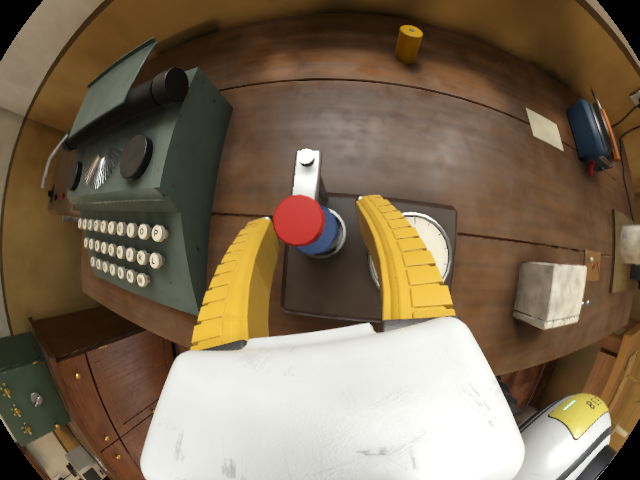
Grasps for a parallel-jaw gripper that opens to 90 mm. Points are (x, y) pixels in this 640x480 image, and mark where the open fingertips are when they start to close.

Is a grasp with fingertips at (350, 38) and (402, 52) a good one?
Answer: No

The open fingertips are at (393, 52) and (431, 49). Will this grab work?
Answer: Yes

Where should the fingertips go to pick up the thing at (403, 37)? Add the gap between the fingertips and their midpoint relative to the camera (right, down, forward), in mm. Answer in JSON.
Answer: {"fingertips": [[390, 39], [425, 50]], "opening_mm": 54, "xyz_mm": [128, -283, 213]}

